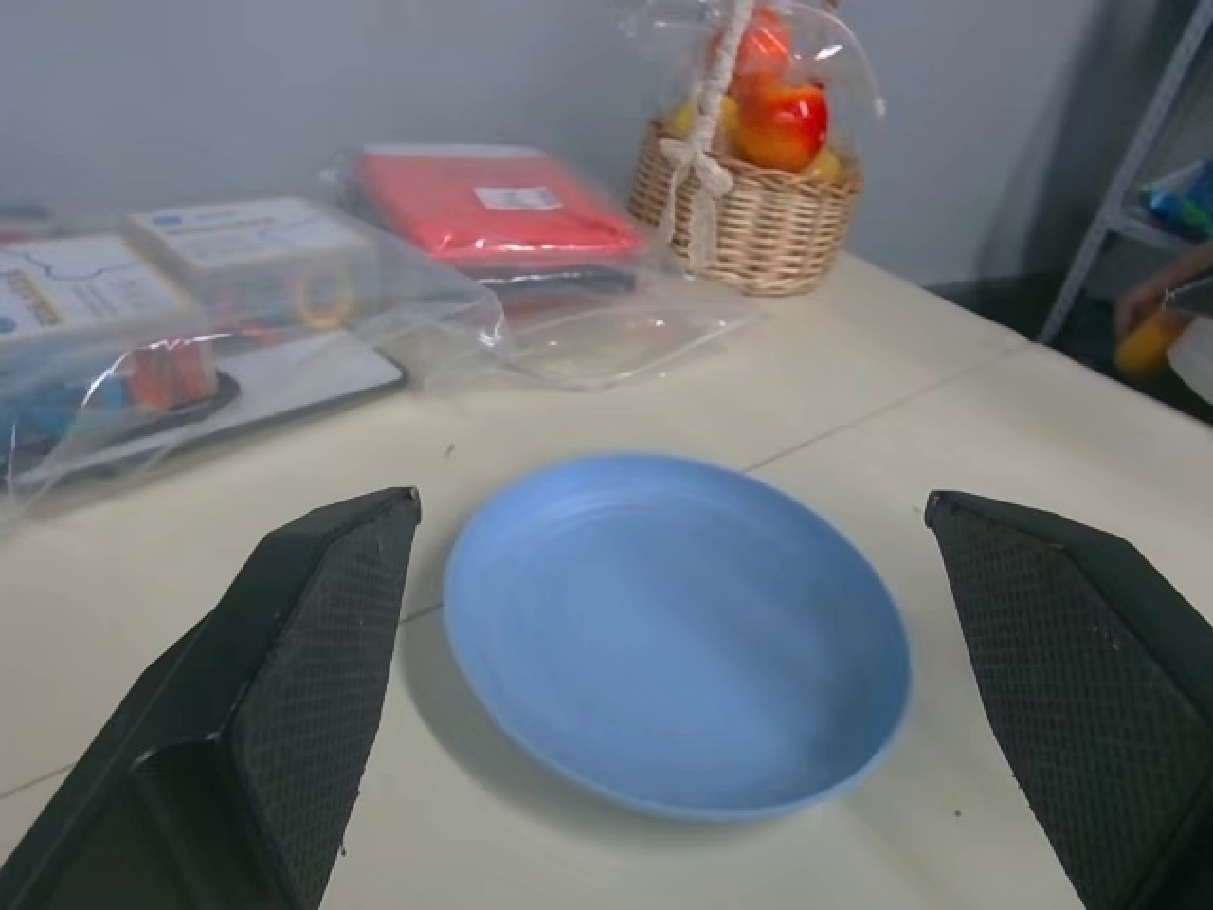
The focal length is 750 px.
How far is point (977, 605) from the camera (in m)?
0.092
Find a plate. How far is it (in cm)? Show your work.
Location: (671, 636)
Endpoints: (463, 529), (887, 741)
Size in pixels = √((887 - 463)² + (741 - 529)²) = 474 px
Actual size ≈ 18.3 cm
Distance from the camera = focal length · actual size / size in pixels = 750 · 18.3 / 474 = 29.0 cm
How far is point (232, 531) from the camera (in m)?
0.326
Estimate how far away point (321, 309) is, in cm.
44.0
